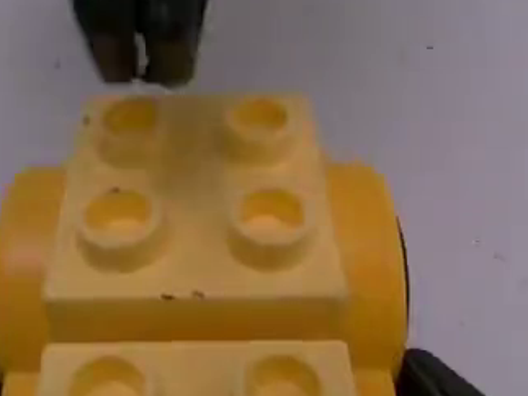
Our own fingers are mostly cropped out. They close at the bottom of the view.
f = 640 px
the vehicle @ [198, 287] separation from fingertips:
0.030 metres
